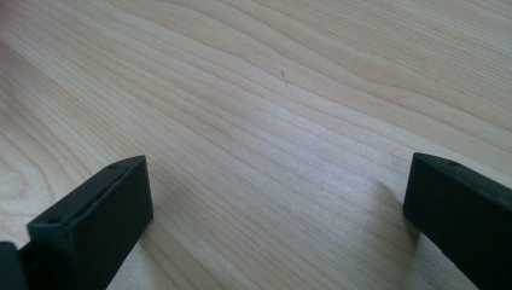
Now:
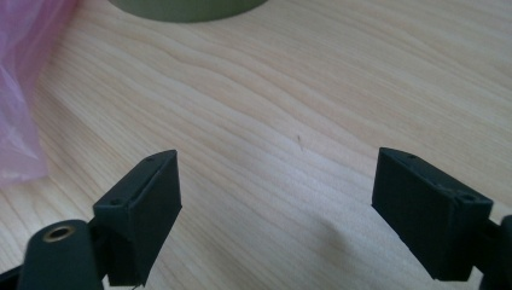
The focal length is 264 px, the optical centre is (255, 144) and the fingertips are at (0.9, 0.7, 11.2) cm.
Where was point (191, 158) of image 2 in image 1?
[158, 100]
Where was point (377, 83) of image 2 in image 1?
[374, 13]
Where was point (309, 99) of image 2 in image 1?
[295, 32]
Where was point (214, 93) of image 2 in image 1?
[186, 30]
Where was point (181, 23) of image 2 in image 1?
out of view
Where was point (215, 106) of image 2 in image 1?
[187, 44]
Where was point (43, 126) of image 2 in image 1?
out of view
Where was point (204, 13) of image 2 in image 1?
out of view
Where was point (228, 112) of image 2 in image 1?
[202, 50]
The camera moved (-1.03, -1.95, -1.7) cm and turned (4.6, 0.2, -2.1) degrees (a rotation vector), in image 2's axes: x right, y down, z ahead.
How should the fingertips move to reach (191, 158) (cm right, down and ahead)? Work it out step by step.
In image 1: (158, 100)
Lens distortion: small
Without the rotation = (158, 100) rotated by (-4.6, -0.2, 2.1) degrees = (159, 118)
Parallax in y = 118 - 158 = -40 px
Pixels from centre = 118 - 144 = -26 px
Depth = (focal length * move down - pixels from centre * move ahead) / parallax = (264 * (-1.95) - (-26) * (-1.7)) / (-40) = (-514.8 - 44.2) / (-40) = -559 / (-40) = 14.0 cm
Right of the camera = (x - centre x) * depth / focal length = (191 - 255) * 14.0 / 264 = -3.4 cm
Down from the camera = (y - centre y) * depth / focal length = (158 - 144) * 14.0 / 264 = 0.7 cm
From the fingertips = (right, down, depth) - fingertips = (-3.4, 0.7, 14.0) - (0.9, 0.7, 11.2) = (-4.3, 0.0, 2.8) cm
If I closed now, would that point be between the fingertips? no
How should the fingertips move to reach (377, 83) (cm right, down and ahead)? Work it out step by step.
In image 1: (374, 13)
Lens distortion: small
Without the rotation = (374, 13) rotated by (-4.6, -0.2, 2.1) degrees = (373, 43)
Parallax in y = 43 - 83 = -40 px
Pixels from centre = 43 - 144 = -101 px
Depth = (focal length * move down - pixels from centre * move ahead) / parallax = (264 * (-1.95) - (-101) * (-1.7)) / (-40) = (-514.8 - 171.7) / (-40) = -686.5 / (-40) = 17.2 cm
Right of the camera = (x - centre x) * depth / focal length = (377 - 255) * 17.2 / 264 = 7.9 cm
Down from the camera = (y - centre y) * depth / focal length = (83 - 144) * 17.2 / 264 = -4.0 cm
From the fingertips = (right, down, depth) - fingertips = (7.9, -4.0, 17.2) - (0.9, 0.7, 11.2) = (7.0, -4.7, 6.0) cm
If I closed now, would that point be between the fingertips? no
